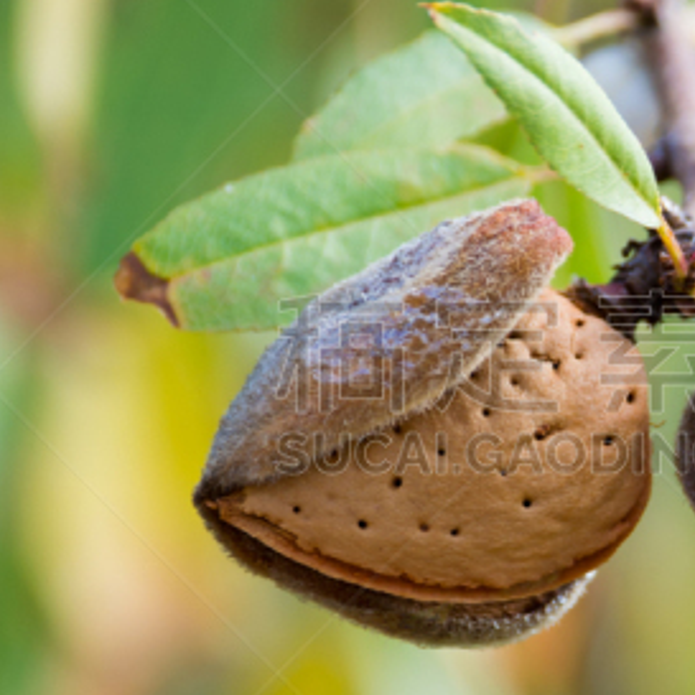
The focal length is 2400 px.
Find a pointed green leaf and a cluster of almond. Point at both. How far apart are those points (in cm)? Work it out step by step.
Pointed green leaf: at (301, 230), depth: about 18.9 cm
Cluster of almond: at (548, 436), depth: about 17.5 cm
Gap across the image: about 2.5 cm
Depth gap = 18.9 - 17.5 = 1.4 cm
Distance = sqrt(gap across the image^2 + depth gap^2) = sqrt(2.5^2 + 1.4^2) = 2.9 cm
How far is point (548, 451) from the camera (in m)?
0.17
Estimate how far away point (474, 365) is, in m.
0.17
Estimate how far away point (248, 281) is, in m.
0.19
